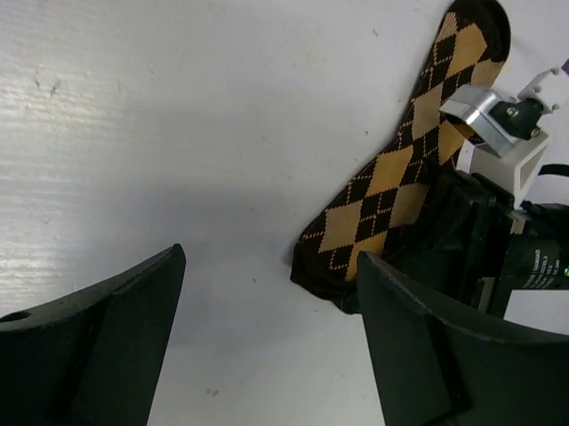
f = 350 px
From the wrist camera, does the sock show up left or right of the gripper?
right
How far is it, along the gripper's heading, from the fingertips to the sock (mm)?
103
